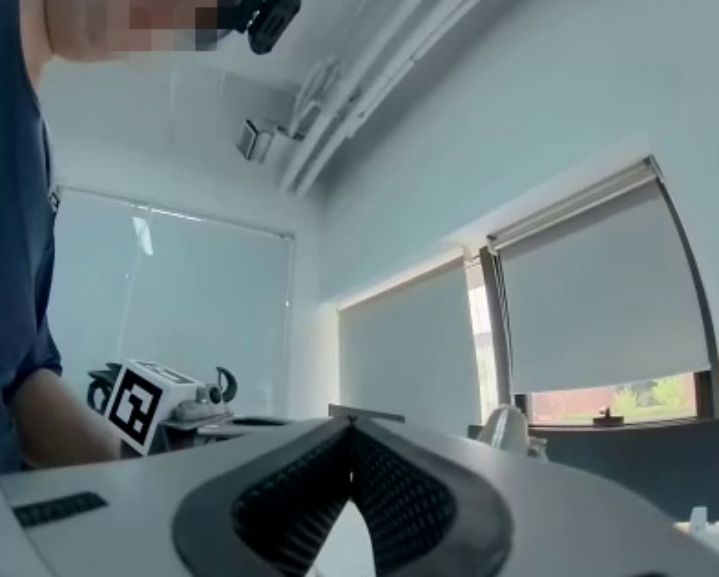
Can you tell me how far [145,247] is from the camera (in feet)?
5.557

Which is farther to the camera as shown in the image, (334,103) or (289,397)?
(289,397)

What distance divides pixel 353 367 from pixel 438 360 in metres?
0.797

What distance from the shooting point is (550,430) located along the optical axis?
2.129ft

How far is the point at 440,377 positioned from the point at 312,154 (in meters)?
1.923

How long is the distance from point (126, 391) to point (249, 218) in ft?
7.214

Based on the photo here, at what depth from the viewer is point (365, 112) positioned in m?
1.664

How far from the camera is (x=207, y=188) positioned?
80.92 inches

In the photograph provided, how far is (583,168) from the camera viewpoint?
0.746 m

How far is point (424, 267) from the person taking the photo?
1.497m

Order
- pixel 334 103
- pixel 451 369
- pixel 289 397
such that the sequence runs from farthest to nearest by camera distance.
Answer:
pixel 289 397 → pixel 334 103 → pixel 451 369

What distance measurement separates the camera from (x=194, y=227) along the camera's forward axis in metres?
1.922

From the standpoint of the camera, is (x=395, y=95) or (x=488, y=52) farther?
(x=395, y=95)

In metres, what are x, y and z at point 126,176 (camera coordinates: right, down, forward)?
(-1.874, -0.901, 1.739)

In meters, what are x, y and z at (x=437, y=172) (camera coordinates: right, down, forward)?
(0.401, -0.598, 1.335)

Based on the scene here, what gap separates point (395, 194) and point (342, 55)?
1231 millimetres

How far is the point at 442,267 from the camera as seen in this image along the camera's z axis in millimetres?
1423

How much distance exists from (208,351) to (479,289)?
1.726 m

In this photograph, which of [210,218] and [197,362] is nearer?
[197,362]

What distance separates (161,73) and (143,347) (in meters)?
2.682

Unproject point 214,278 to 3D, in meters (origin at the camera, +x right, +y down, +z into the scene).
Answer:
(-1.069, -0.072, 1.898)

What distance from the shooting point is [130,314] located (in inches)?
60.20

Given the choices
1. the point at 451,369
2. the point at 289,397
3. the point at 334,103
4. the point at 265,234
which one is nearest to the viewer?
the point at 451,369
